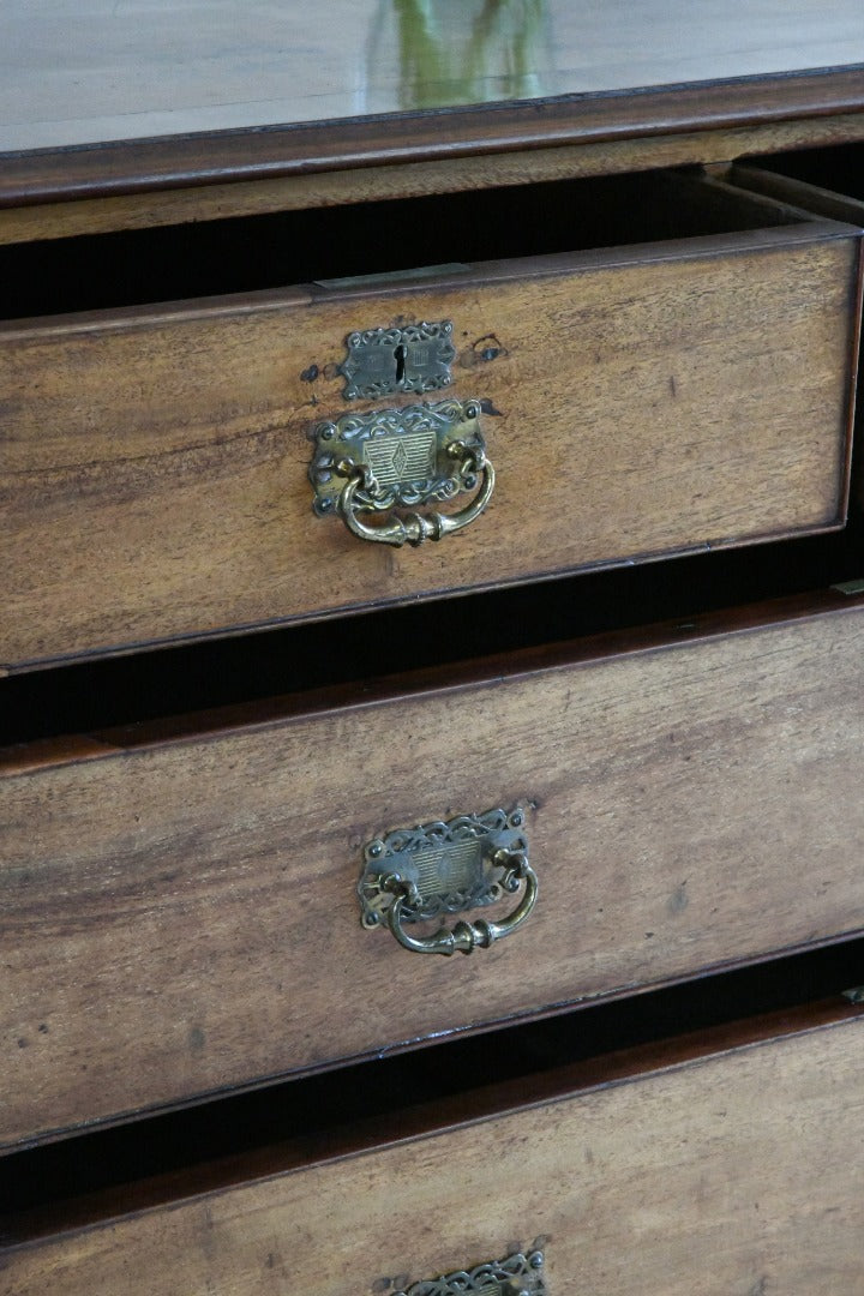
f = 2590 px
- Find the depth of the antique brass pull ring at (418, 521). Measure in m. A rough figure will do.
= 1.4
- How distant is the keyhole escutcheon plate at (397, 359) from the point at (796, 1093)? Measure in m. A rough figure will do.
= 0.6
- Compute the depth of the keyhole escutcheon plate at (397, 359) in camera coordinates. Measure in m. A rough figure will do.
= 1.3
